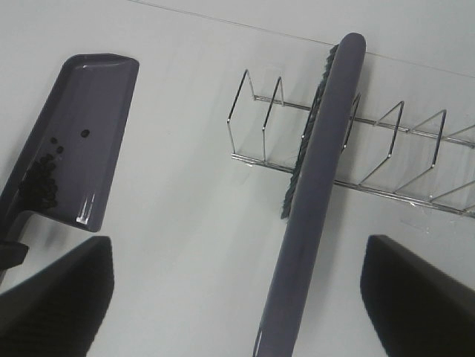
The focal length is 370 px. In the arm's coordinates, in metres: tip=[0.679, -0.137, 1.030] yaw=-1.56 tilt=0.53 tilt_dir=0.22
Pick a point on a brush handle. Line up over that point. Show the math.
Brush handle: pixel (279, 326)
Where the gripper would land: (263, 233)
Error right in the image ≈ 0.015 m
Error up in the image ≈ -0.062 m
Image right, in the arm's axes = (cos(yaw), sin(yaw)) = (cos(-1.56), sin(-1.56)) = (0.011, -1.000)
Image up, in the arm's axes = (-sin(yaw), cos(yaw)) = (1.000, 0.011)
Move = error right × image right + error up × image up = 0.015 × (0.011, -1.000) + (-0.062) × (1.000, 0.011) = (-0.062, -0.016) m
New position = tip + move = (0.679, -0.137) + (-0.062, -0.016) = (0.617, -0.153) m
Length of the move = √((-0.062)² + (-0.016)²) = 0.064 m
Lined up before the move (within 0.02 m)? 0.064 ≥ 0.02, so no
